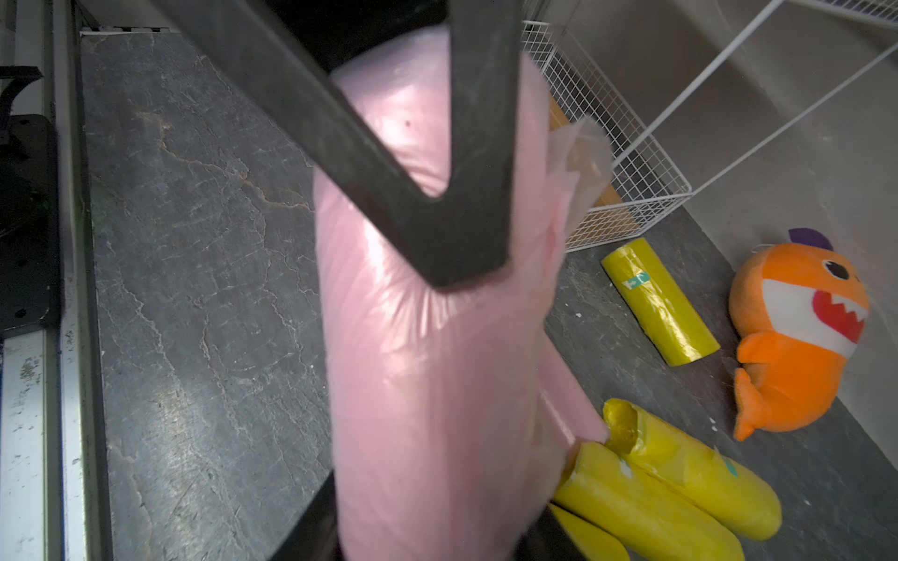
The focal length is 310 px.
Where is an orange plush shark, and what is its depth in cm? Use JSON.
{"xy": [800, 305], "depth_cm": 32.6}
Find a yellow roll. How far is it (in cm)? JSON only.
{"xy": [675, 328], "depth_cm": 32.4}
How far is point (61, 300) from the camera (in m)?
0.233
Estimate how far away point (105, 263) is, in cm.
25.2
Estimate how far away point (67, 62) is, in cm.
31.7
